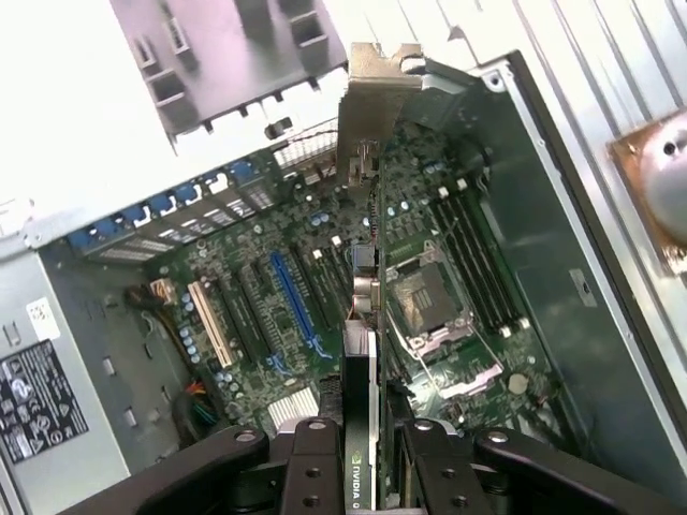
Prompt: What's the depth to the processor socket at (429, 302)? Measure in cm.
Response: around 41.6 cm

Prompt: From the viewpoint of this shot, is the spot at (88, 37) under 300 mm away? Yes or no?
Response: no

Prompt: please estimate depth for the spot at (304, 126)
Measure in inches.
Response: around 10.7 in

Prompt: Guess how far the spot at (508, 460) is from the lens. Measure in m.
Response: around 0.092 m

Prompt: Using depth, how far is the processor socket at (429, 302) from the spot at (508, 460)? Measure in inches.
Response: around 12.9 in

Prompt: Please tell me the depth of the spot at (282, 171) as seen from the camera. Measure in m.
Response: around 0.380 m

